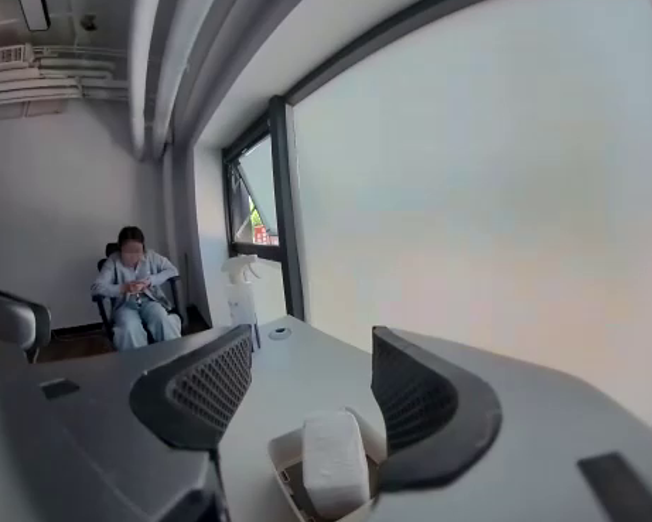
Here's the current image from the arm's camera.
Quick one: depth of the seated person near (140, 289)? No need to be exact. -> 1.18 metres
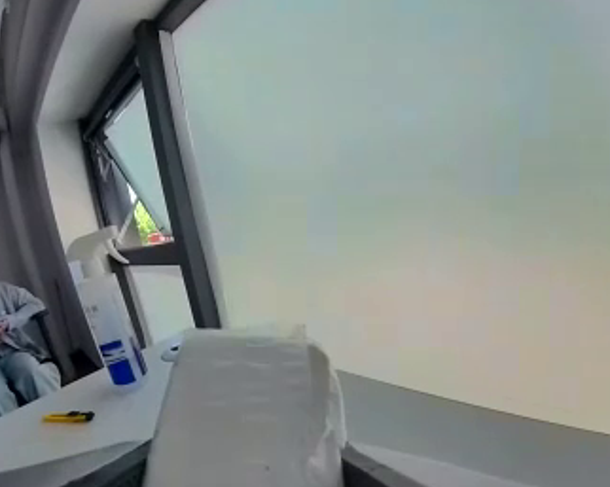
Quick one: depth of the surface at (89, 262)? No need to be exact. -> 0.33 metres
